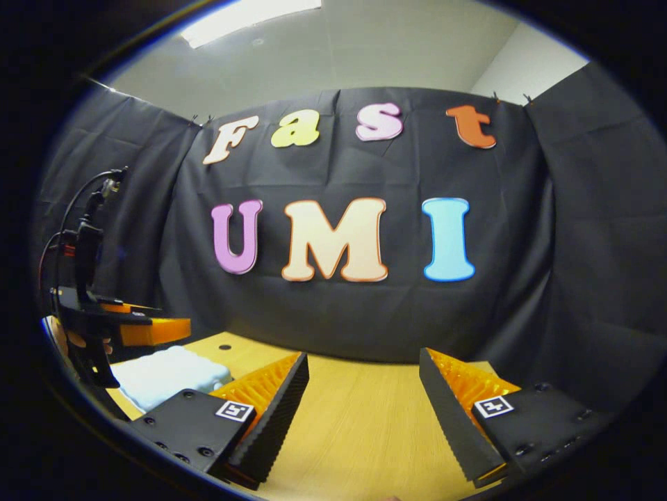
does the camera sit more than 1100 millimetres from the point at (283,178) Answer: no
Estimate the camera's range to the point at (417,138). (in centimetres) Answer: 73.8 centimetres
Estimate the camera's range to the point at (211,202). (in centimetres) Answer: 91.7 centimetres
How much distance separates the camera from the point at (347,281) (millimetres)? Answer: 732 millimetres
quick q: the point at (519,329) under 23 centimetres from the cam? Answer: no
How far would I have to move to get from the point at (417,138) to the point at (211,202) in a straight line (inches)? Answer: 37.5 inches
